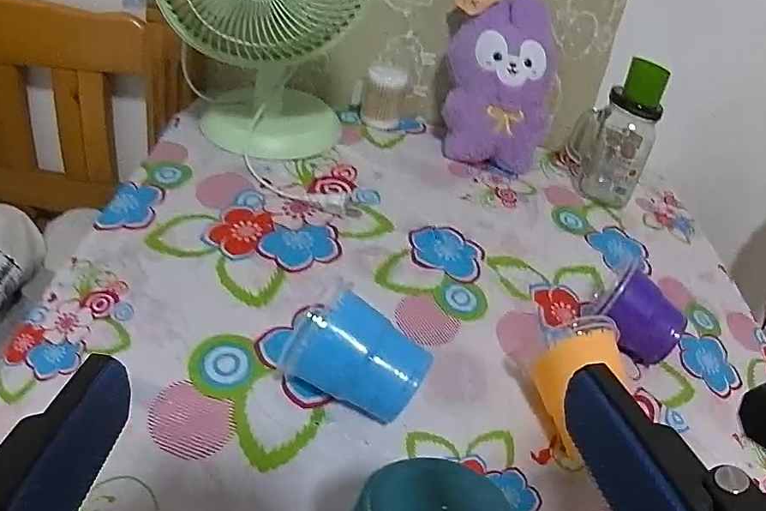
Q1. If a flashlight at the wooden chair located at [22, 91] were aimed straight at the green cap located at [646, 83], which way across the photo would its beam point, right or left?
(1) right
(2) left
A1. (1) right

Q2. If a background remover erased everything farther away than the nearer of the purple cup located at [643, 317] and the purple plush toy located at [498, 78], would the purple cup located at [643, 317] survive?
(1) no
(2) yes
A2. (2) yes

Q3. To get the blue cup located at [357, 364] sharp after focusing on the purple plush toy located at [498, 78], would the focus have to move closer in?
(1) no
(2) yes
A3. (2) yes

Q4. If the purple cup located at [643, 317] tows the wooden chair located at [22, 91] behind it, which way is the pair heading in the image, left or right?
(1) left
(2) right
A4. (2) right

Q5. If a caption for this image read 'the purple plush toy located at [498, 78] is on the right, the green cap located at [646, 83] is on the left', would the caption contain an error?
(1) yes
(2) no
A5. (1) yes

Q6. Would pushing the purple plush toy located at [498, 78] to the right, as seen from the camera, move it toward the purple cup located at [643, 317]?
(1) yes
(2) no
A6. (1) yes

